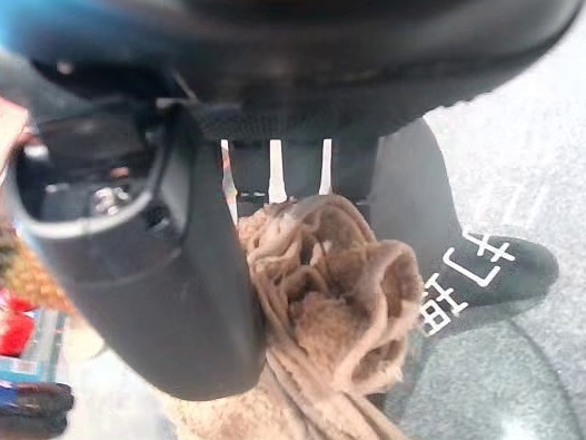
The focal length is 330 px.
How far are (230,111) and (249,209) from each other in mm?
77

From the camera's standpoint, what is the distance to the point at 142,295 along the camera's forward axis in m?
0.064

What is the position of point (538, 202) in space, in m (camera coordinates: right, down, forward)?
(0.327, -0.023, 0.469)

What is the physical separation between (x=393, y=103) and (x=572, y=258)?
48.0 centimetres

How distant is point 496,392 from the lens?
0.404 meters

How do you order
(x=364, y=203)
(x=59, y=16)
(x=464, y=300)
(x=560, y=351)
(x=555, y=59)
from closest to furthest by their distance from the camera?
1. (x=59, y=16)
2. (x=364, y=203)
3. (x=464, y=300)
4. (x=560, y=351)
5. (x=555, y=59)

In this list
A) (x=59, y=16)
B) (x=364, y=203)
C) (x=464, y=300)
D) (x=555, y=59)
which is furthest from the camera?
(x=555, y=59)

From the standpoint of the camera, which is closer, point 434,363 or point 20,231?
point 20,231

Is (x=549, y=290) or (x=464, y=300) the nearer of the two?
(x=464, y=300)

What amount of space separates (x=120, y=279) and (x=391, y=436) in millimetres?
86

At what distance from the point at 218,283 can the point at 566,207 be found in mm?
522

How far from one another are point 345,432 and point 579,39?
26.53 inches

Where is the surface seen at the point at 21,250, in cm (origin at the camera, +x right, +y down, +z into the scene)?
(-31.6, 3.5, 36.5)

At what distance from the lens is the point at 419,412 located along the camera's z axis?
448mm

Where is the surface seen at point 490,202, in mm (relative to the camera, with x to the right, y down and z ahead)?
(287, -24, 507)

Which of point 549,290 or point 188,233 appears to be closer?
point 188,233

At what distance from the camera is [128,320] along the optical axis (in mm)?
68

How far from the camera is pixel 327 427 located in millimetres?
90

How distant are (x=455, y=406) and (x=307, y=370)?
44.0 cm

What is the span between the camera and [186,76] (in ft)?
0.173

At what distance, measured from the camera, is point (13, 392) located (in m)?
0.353

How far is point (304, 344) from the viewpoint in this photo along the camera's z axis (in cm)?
8.4

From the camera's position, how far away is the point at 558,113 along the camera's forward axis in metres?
0.500
